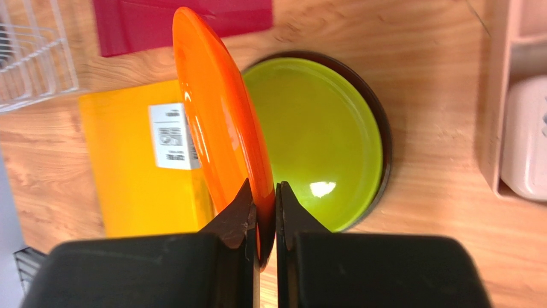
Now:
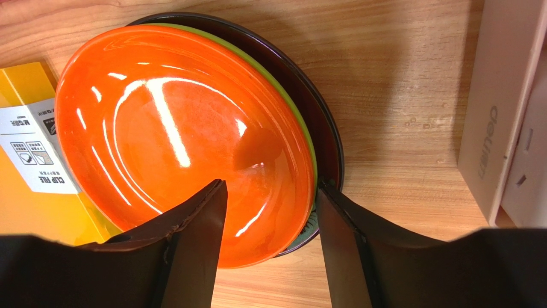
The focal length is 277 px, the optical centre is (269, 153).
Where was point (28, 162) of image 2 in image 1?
[164, 143]
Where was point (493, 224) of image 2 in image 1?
[496, 192]
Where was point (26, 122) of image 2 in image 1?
[177, 114]
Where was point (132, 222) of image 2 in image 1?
[227, 190]
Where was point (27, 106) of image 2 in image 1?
[181, 103]
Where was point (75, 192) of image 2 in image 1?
[189, 168]
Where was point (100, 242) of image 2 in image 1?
[191, 213]
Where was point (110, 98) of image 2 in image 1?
hidden
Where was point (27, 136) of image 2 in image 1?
[173, 124]
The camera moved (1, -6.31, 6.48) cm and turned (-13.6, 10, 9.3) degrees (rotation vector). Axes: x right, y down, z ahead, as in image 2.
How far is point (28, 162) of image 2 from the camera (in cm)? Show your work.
In image 1: (164, 143)
Lens distortion: small
With the camera's turn undone = (164, 143) rotated by (13.6, -10, -9.3) degrees = (94, 95)
Shift in y = 95 - 162 = -67 px
Pixels from centre = 95 - 153 = -58 px
Depth = (focal length * move down - pixels from centre * move ahead) / shift = (277 * (-6.31) - (-58) * 6.48) / (-67) = (-1747.87 - (-375.84)) / (-67) = -1372.03 / (-67) = 20.5 cm
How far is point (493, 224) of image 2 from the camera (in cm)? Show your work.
In image 1: (496, 192)
Lens distortion: small
With the camera's turn undone = (496, 192) rotated by (13.6, -10, -9.3) degrees = (424, 96)
Shift in y = 96 - 224 = -128 px
Pixels from centre = 96 - 153 = -57 px
Depth = (focal length * move down - pixels from centre * move ahead) / shift = (277 * (-6.31) - (-57) * 6.48) / (-128) = (-1747.87 - (-369.36)) / (-128) = -1378.51 / (-128) = 10.8 cm
